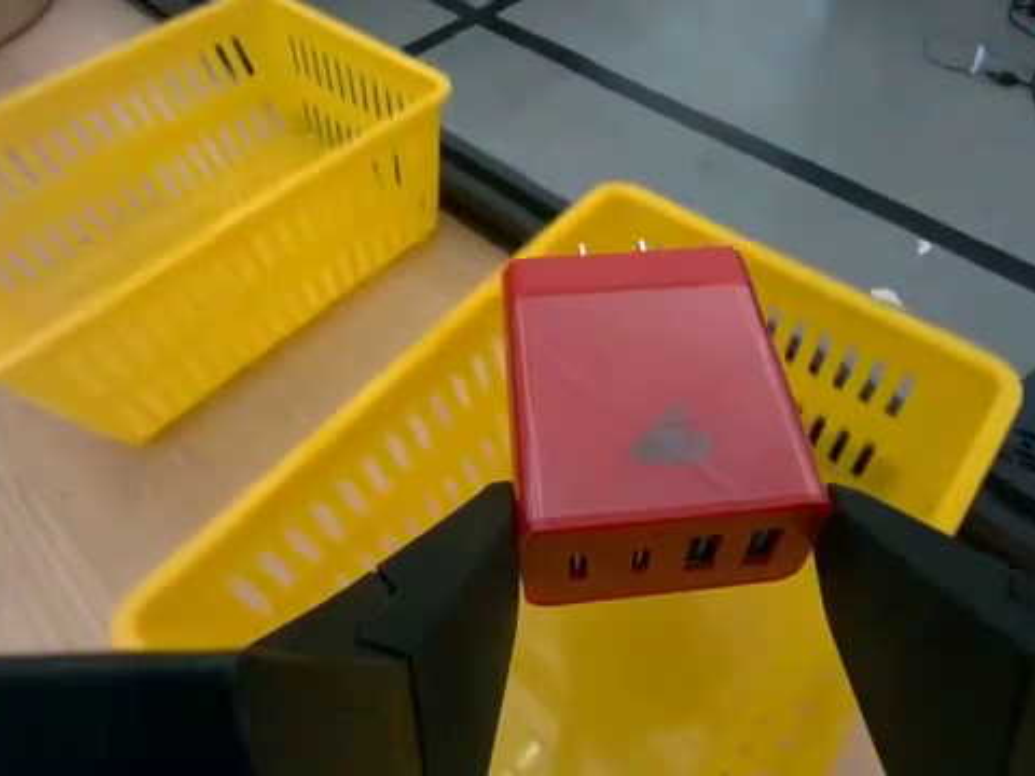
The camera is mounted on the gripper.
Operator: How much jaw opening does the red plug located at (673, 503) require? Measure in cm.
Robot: Around 4.4 cm, I'd say.
